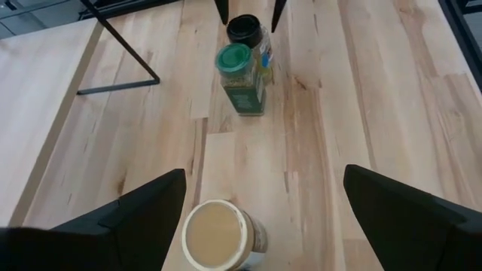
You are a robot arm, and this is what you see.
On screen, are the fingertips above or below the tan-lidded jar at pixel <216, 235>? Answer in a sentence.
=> The fingertips appear above the tan-lidded jar at pixel <216, 235> in the image.
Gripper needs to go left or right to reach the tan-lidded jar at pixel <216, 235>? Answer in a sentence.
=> To grasp the tan-lidded jar at pixel <216, 235>, the jaws have to slide left.
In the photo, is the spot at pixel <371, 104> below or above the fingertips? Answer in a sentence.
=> The spot at pixel <371, 104> appears above the fingertips in the photo.
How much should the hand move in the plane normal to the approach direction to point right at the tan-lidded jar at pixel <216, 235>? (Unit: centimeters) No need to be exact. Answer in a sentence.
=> The in-plane displacement from the gripper axis to the tan-lidded jar at pixel <216, 235> amounts to 3 centimetres to the left and 9 centimetres down.
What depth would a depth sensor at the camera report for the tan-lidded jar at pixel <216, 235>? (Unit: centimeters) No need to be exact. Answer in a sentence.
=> The tan-lidded jar at pixel <216, 235> has a depth from the camera of 20 centimetres.
